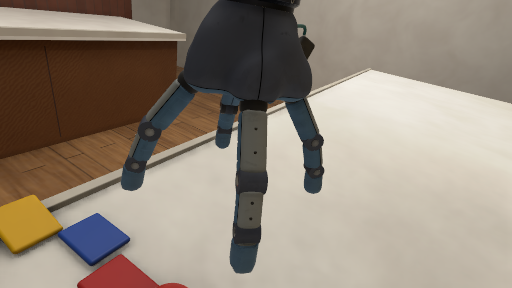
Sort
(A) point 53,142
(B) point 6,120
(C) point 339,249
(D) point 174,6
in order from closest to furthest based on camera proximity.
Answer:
(C) point 339,249
(B) point 6,120
(A) point 53,142
(D) point 174,6

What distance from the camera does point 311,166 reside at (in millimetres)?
256

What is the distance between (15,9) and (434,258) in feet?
10.797

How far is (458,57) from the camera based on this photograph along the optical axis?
9.654ft

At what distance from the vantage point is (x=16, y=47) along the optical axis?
170.6 cm

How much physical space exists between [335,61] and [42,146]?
10.988 ft

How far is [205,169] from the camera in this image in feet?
1.638

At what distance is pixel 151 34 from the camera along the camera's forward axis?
2.406 meters

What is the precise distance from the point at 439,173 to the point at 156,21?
5149 mm

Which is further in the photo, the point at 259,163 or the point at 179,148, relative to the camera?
the point at 179,148

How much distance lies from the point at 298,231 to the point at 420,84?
1977 mm

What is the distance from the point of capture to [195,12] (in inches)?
180.99

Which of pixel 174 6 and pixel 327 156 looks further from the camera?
pixel 174 6

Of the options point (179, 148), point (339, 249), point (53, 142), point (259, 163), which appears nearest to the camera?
point (259, 163)

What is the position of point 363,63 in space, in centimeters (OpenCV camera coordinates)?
(139.3, -104.3, 346.0)

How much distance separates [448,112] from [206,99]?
2947 mm

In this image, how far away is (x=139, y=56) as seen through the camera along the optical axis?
2.463 metres

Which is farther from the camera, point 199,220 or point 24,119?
point 24,119

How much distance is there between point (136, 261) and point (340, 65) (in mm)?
3745

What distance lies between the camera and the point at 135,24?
2.748 meters

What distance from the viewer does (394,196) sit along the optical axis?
0.523 meters

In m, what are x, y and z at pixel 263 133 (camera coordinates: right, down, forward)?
(0.005, -0.007, 0.169)

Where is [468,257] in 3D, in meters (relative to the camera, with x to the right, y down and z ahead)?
(0.322, 0.172, 0.404)
